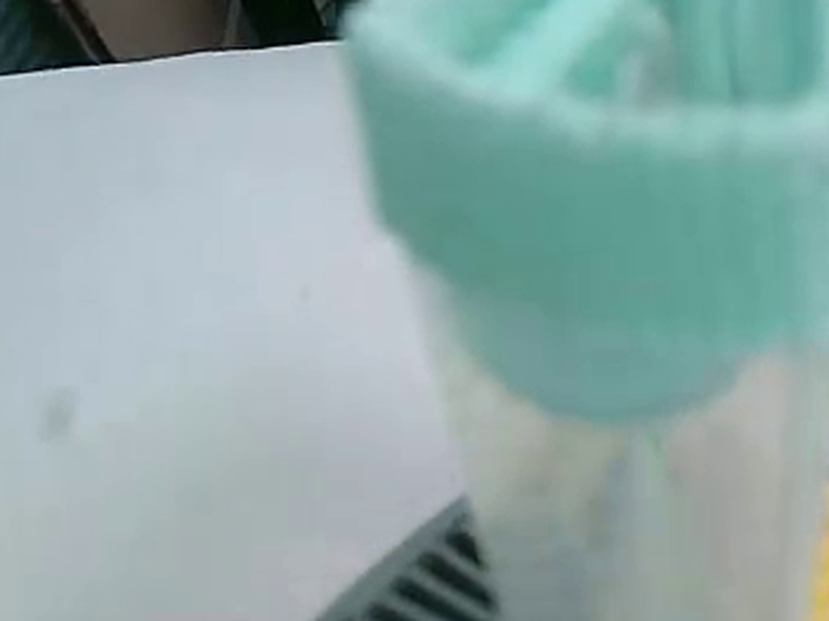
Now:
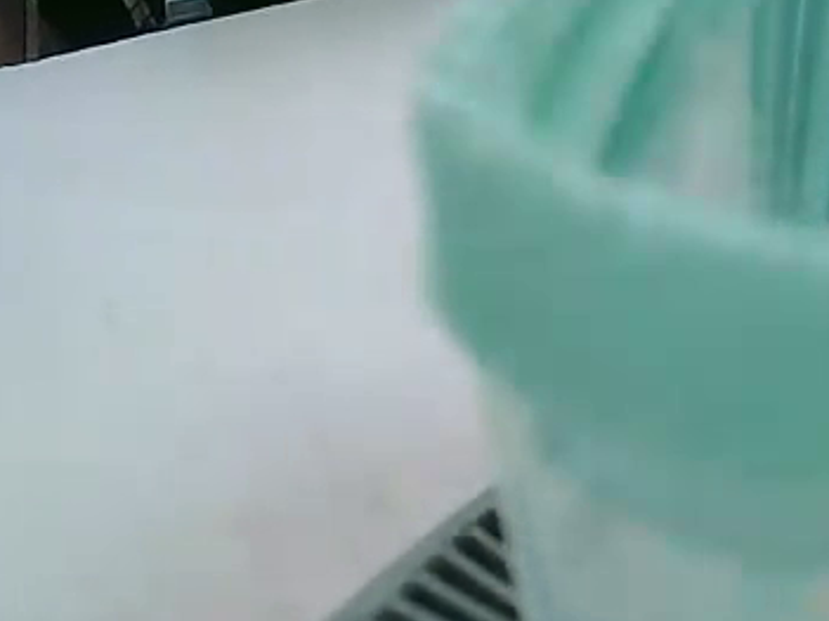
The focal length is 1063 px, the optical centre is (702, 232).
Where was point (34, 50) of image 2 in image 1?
[231, 36]
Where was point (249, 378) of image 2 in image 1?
[410, 375]
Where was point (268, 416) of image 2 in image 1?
[423, 415]
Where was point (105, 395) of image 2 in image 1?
[276, 369]
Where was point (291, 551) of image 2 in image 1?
hidden
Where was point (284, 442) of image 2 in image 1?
[436, 443]
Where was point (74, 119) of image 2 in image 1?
[281, 105]
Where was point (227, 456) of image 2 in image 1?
[382, 447]
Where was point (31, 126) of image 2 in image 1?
[242, 106]
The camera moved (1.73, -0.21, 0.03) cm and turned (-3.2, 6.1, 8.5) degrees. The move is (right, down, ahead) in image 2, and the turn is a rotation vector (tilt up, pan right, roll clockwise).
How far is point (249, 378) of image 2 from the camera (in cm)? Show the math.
In image 1: (410, 375)
Lens distortion: small
Corrected for the turn = (410, 375) rotated by (3.2, -6.1, -8.5) degrees = (308, 370)
Shift in x = 308 − 249 = 59 px
Pixels from centre = 308 − 702 = -394 px
Depth = (focal length × move right − pixels from centre × move ahead) / shift = (1063 × 1.73 − (-394) × 0.03) / 59 = (1838.99 − (-11.82)) / 59 = 1850.81 / 59 = 31.4 cm
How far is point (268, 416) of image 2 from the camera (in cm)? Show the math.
In image 1: (423, 415)
Lens distortion: small
Corrected for the turn = (423, 415) rotated by (3.2, -6.1, -8.5) degrees = (329, 408)
Shift in x = 329 − 268 = 61 px
Pixels from centre = 329 − 702 = -373 px
Depth = (focal length × move right − pixels from centre × move ahead) / shift = (1063 × 1.73 − (-373) × 0.03) / 61 = (1838.99 − (-11.19)) / 61 = 1850.18 / 61 = 30.3 cm
